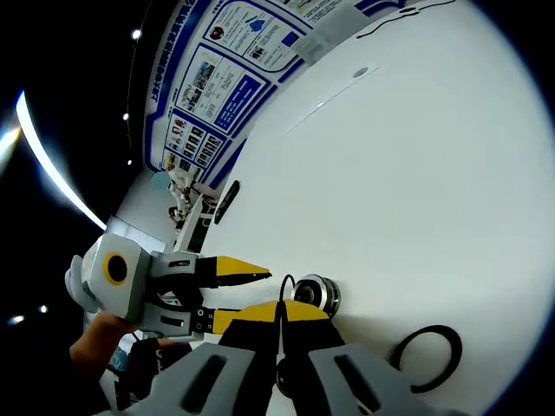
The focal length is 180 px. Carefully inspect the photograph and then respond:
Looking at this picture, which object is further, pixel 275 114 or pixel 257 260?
pixel 275 114

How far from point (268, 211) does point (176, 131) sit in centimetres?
305.2

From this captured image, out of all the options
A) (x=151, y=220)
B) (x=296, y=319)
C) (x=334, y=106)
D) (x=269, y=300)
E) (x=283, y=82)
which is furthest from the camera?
(x=151, y=220)

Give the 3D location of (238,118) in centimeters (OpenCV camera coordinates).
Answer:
(-56.7, -130.4, 219.4)

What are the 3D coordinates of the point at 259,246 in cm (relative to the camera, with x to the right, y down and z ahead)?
(-3.3, 5.0, 28.4)

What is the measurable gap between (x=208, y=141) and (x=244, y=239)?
2.778 meters

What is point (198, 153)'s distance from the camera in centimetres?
286.9

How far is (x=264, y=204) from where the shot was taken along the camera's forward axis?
1.119ft

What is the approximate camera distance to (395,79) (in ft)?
0.578

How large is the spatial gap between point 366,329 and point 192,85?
2684 millimetres

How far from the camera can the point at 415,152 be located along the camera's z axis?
125mm

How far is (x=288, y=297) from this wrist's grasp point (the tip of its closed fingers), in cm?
6.0

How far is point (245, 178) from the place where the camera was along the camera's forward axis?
547mm

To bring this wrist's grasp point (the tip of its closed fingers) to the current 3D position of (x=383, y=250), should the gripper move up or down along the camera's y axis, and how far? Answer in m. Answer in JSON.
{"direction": "up", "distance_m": 0.035}

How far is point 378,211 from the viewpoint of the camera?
0.460ft

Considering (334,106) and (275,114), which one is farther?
(275,114)

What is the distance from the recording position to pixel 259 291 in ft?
0.744

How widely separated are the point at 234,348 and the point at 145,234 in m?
4.405

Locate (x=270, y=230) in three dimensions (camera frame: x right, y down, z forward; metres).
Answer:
(-0.016, 0.025, 0.279)

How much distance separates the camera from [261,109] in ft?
6.738

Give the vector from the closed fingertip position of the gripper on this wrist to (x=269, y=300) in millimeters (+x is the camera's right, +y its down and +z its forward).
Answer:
(-18, 41, 78)

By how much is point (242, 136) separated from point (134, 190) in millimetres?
3002

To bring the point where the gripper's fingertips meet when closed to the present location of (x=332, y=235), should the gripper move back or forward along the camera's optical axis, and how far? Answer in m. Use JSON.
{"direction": "forward", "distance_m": 0.047}

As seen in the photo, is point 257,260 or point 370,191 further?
point 257,260

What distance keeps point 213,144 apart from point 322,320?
302.4 cm

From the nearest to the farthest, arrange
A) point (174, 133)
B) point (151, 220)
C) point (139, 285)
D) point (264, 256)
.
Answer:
point (139, 285), point (264, 256), point (174, 133), point (151, 220)

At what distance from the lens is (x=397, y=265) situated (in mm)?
107
